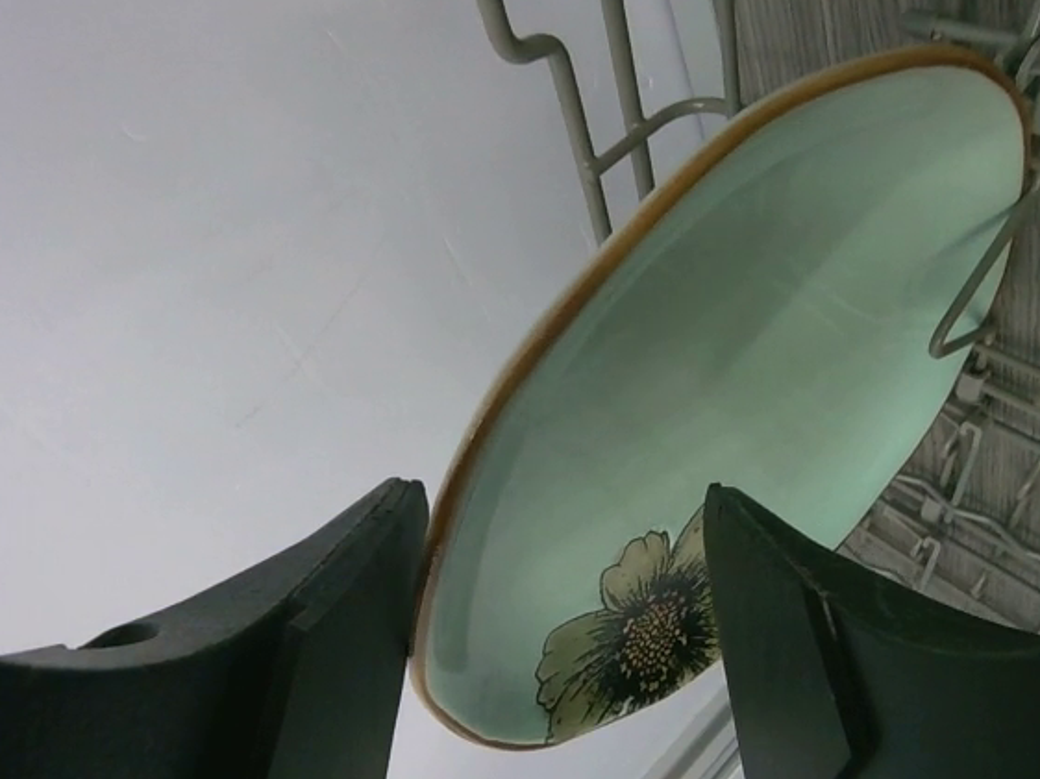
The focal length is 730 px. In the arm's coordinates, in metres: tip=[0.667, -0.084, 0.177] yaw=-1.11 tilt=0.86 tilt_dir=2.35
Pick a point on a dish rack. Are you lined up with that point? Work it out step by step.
Dish rack: pixel (935, 535)
Going straight down, the gripper lands at: (564, 490)
Offset right in the image ~ 0.081 m
Offset up in the image ~ -0.180 m
Image right, in the arm's axes = (cos(yaw), sin(yaw)) = (cos(-1.11), sin(-1.11)) = (0.445, -0.896)
Image up, in the arm's axes = (-sin(yaw), cos(yaw)) = (0.896, 0.445)
Move = offset right * image right + offset up * image up = 0.081 * (0.445, -0.896) + (-0.180) * (0.896, 0.445) = (-0.125, -0.153) m
Goal = tip + move = (0.667, -0.084) + (-0.125, -0.153) = (0.542, -0.237) m
Length of the move = sqrt((-0.125)**2 + (-0.153)**2) = 0.198 m
Lined up (within 0.02 m)? 0.198 >= 0.02, so no
